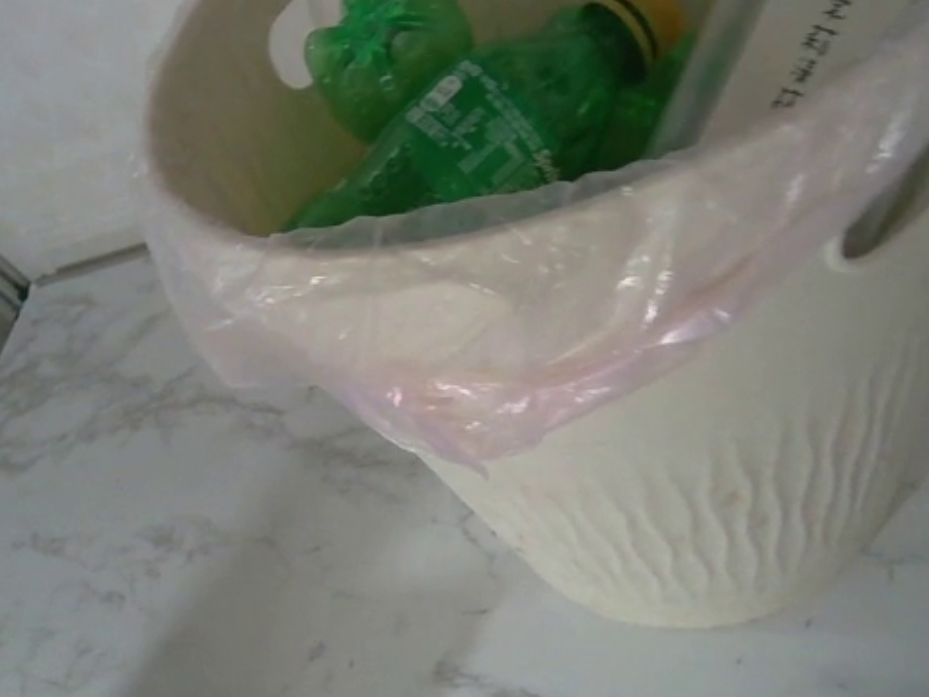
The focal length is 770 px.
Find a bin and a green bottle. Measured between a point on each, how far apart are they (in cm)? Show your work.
Bin: at (709, 491), depth ≈ 24.8 cm
Green bottle: at (515, 119), depth ≈ 24.0 cm
Offset in the image plane ≈ 13.4 cm
Depth offset = 24.8 − 24.0 = 0.8 cm
Straight-line distance = √(offset in the image plane² + depth offset²) = √(13.4² + 0.8²) = 13.4 cm
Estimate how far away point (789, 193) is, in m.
0.14
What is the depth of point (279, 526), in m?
0.54
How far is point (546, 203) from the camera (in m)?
0.15
